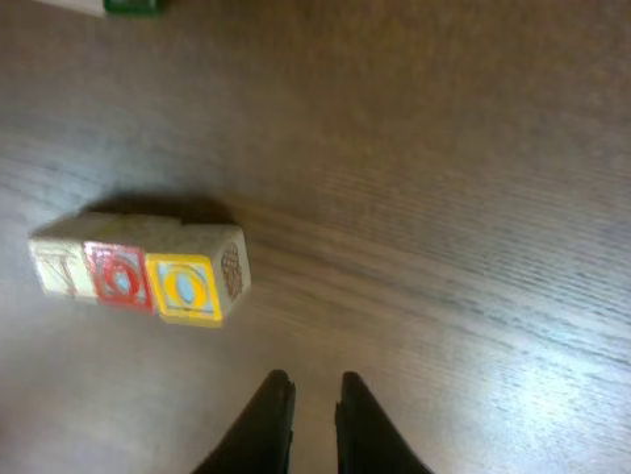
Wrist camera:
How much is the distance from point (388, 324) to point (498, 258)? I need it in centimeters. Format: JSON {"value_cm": 5.4}
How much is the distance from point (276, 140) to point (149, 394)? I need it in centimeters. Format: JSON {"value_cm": 18.1}
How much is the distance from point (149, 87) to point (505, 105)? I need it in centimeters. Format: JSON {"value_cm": 13.4}
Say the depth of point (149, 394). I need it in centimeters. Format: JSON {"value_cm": 25.5}
